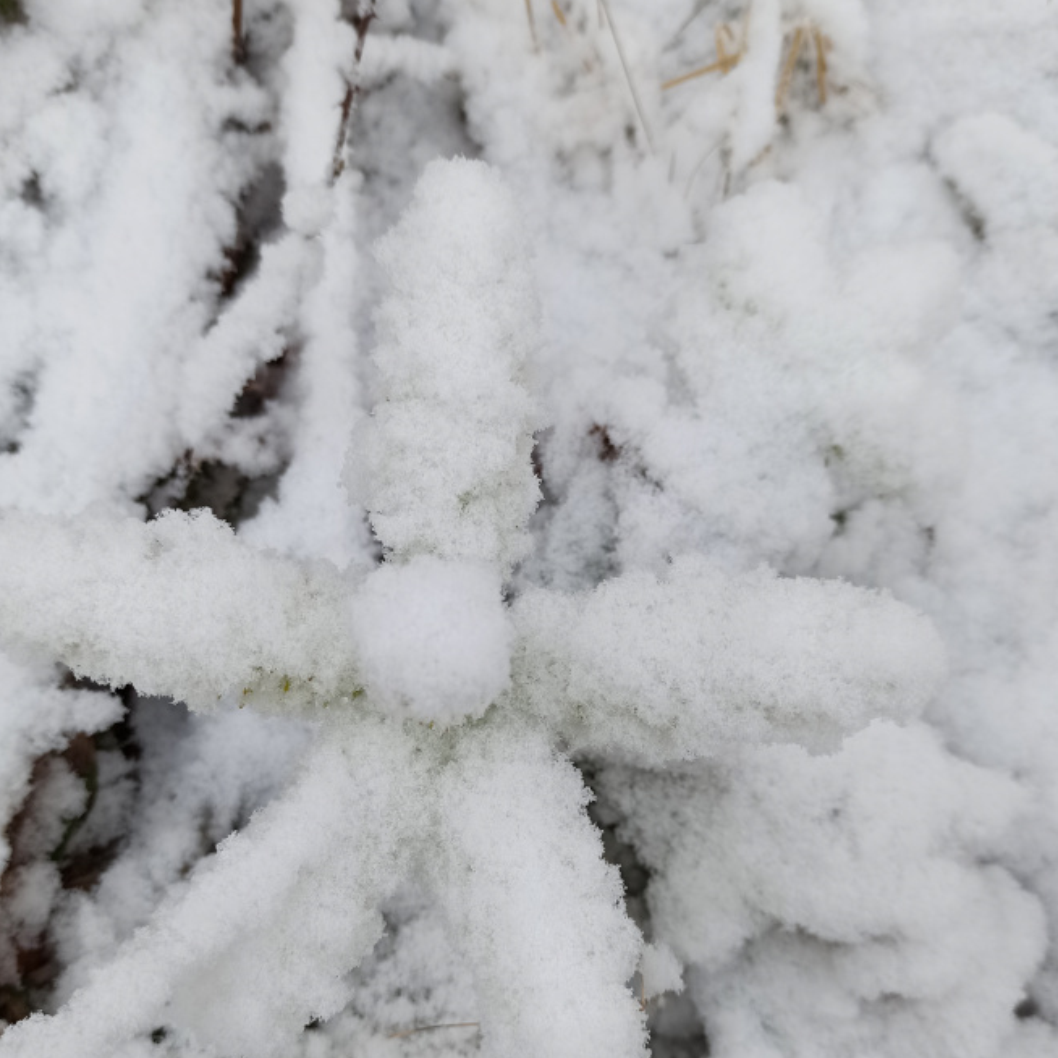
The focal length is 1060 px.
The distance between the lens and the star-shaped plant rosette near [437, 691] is 7.8 inches.
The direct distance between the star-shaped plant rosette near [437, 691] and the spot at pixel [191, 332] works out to 5.7 inches.
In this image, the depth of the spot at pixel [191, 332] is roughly 11.1 inches.
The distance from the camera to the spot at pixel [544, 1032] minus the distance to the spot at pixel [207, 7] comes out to -4.0 inches.
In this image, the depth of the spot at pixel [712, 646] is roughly 8.1 inches.
